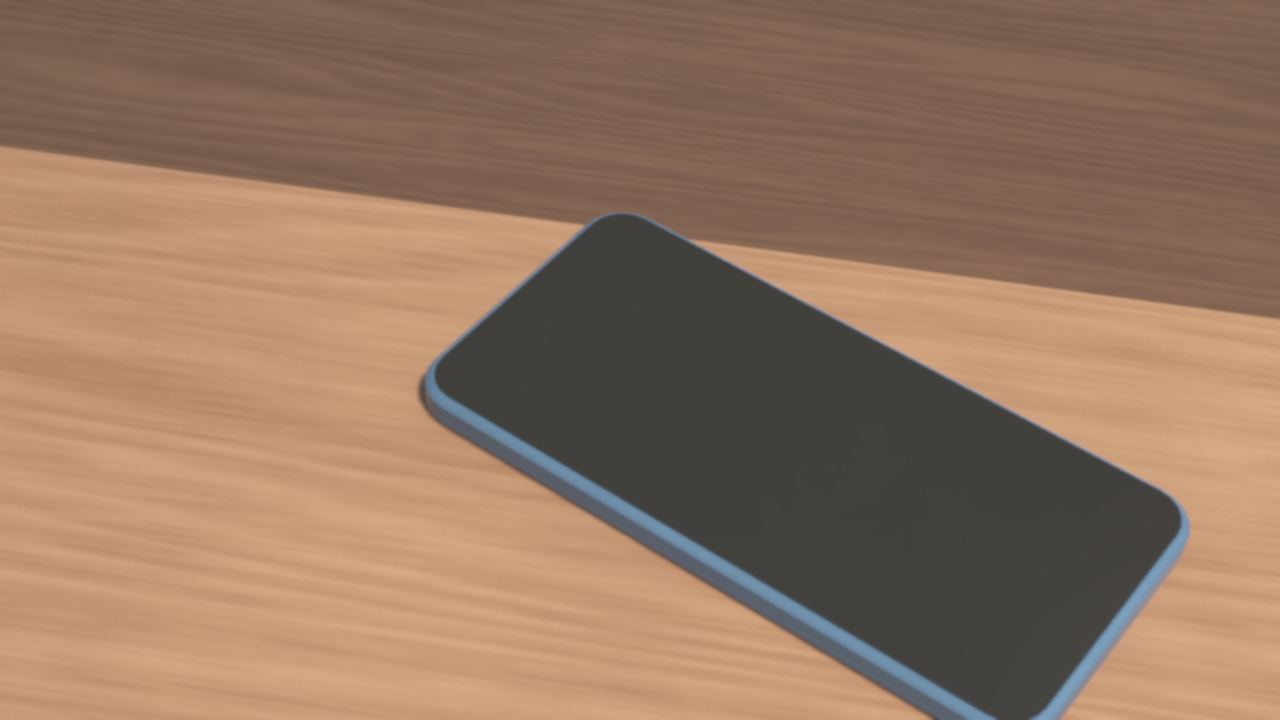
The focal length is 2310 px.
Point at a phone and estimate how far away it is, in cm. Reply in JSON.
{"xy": [813, 472], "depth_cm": 47.3}
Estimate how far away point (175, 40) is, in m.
1.711
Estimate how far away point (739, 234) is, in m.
1.583
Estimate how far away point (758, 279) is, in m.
0.511
